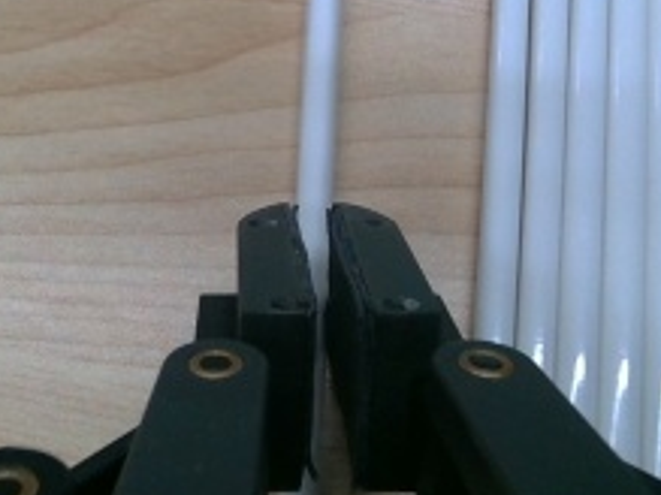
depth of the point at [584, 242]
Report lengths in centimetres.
11.7 cm.
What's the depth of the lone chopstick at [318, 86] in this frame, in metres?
0.136 m.
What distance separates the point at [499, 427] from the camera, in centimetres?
6.4 cm.
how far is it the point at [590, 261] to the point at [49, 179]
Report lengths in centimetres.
10.1 cm.
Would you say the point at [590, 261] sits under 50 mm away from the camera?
No.
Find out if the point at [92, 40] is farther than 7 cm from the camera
Yes.
